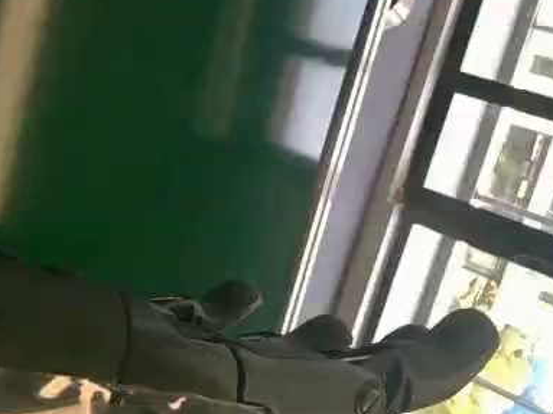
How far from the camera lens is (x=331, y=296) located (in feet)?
7.738

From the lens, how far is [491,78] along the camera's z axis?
99.66 inches

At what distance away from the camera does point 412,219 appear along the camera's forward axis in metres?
2.507

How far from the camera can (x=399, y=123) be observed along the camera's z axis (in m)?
2.298

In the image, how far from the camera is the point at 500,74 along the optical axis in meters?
2.520

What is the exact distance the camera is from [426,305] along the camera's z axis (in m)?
2.530
